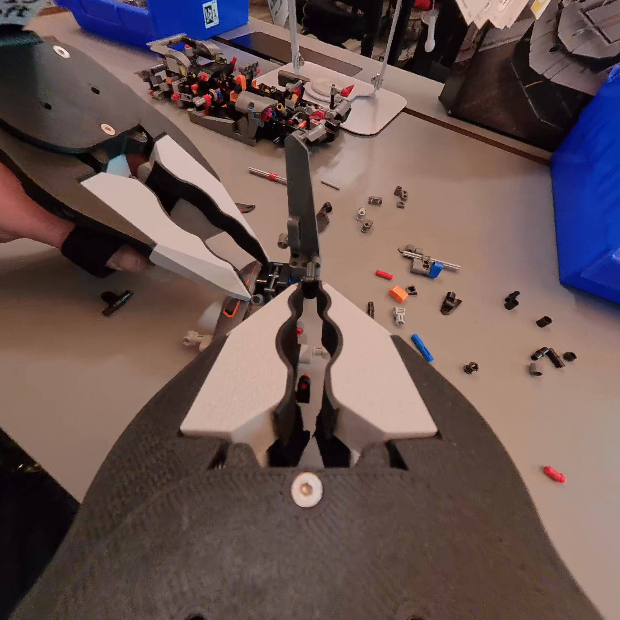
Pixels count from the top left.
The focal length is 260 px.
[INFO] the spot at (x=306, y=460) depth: 16 cm
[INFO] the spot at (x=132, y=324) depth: 19 cm
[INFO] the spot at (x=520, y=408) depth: 19 cm
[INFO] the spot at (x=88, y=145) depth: 13 cm
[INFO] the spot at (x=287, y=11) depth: 217 cm
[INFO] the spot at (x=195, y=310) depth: 21 cm
